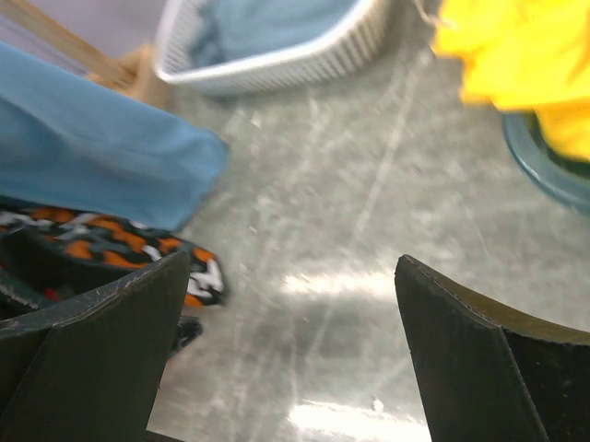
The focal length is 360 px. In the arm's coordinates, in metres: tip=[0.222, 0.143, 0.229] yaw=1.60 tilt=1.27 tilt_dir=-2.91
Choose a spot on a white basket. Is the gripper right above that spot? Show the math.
White basket: at (338, 52)
Where the gripper would land: (430, 308)
Error right in the picture ≈ -0.051 m
Error up in the picture ≈ 0.265 m
Picture right, in the arm's axes = (cos(yaw), sin(yaw)) = (cos(1.60), sin(1.60)) = (-0.029, 1.000)
Picture up, in the arm's axes = (-sin(yaw), cos(yaw)) = (-1.000, -0.029)
Move = error right × picture right + error up × picture up = -0.051 × (-0.029, 1.000) + 0.265 × (-1.000, -0.029) = (-0.264, -0.059) m
Target = tip + move = (0.222, 0.143) + (-0.264, -0.059) = (-0.042, 0.084) m
Length of the move = √((-0.264)² + (-0.059)²) = 0.271 m
Lined up (within 0.02 m)? 0.271 ≥ 0.02, so no
